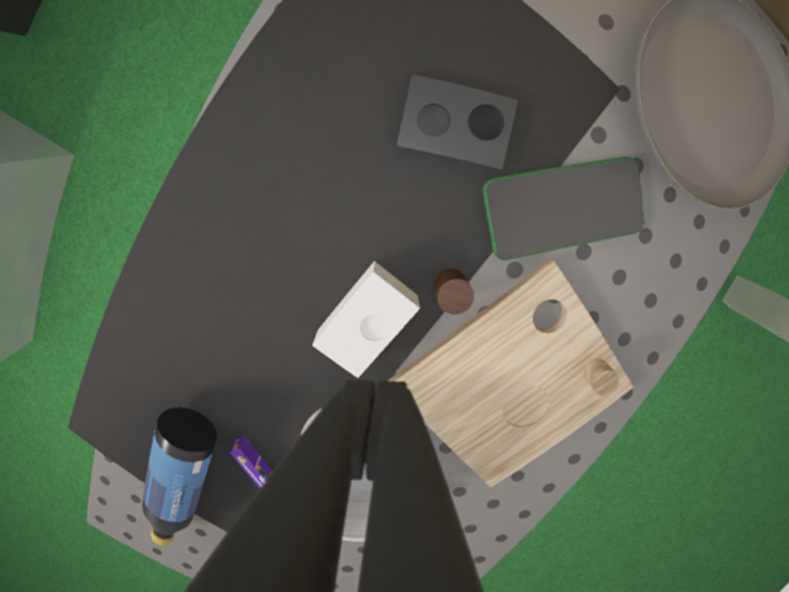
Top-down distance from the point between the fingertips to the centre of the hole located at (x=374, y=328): 0.079 m
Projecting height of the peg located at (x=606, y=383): 0.026 m
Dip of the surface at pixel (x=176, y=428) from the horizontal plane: 90 degrees
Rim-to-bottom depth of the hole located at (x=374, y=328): 0.004 m
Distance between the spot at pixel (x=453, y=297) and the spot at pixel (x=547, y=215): 0.111 m
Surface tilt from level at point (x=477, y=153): 0 degrees
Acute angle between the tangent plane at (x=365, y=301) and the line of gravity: 90 degrees
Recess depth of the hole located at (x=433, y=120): 0.009 m
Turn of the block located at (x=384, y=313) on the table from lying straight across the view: 51 degrees
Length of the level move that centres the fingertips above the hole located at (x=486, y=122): 0.122 m
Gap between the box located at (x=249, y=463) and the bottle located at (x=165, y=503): 0.017 m
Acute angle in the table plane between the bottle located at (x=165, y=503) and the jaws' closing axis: 64 degrees
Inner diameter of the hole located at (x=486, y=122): 0.031 m
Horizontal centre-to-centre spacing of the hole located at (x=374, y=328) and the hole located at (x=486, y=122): 0.193 m
